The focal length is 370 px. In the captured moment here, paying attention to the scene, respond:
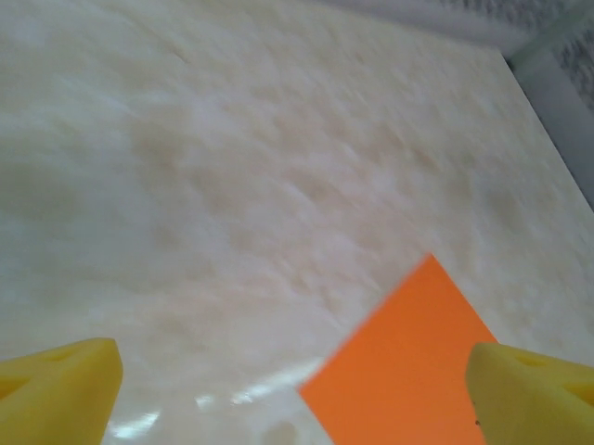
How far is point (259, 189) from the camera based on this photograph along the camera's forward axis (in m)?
0.291

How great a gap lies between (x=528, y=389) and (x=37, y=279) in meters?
0.227

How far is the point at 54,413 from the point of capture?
0.070 meters

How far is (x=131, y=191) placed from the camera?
243mm

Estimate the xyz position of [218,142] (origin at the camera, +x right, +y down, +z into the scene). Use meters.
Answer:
(-0.058, -0.067, 0.292)

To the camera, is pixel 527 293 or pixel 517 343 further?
pixel 527 293

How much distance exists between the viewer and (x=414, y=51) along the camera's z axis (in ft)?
1.650

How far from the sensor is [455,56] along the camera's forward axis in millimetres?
559

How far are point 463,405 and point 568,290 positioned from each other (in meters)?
0.248

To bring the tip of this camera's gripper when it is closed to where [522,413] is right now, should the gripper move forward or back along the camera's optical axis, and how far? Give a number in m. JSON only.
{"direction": "back", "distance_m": 0.021}

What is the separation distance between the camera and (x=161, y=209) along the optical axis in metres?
0.248

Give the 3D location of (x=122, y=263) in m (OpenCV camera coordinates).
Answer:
(-0.103, 0.023, 0.223)

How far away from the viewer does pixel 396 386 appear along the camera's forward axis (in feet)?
0.900

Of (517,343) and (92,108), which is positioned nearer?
(92,108)

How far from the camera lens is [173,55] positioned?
1.008 ft

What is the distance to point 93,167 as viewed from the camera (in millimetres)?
238

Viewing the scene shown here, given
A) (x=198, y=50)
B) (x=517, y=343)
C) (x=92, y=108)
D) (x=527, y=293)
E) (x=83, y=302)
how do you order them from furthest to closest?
(x=527, y=293)
(x=517, y=343)
(x=198, y=50)
(x=92, y=108)
(x=83, y=302)

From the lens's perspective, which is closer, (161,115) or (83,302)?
(83,302)

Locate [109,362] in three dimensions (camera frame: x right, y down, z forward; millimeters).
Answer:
(-45, 34, 90)

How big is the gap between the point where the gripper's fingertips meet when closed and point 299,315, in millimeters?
171

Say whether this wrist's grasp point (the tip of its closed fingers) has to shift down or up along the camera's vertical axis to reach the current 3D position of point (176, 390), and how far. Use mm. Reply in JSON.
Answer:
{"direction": "down", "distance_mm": 61}

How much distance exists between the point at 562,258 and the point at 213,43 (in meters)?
0.484

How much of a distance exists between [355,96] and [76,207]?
29.6 cm

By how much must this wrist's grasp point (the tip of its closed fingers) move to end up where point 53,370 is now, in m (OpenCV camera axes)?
(-0.049, -0.005, -0.021)

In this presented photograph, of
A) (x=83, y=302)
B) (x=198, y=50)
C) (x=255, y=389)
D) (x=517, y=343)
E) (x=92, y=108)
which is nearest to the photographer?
(x=83, y=302)

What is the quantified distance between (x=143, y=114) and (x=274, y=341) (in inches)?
7.52
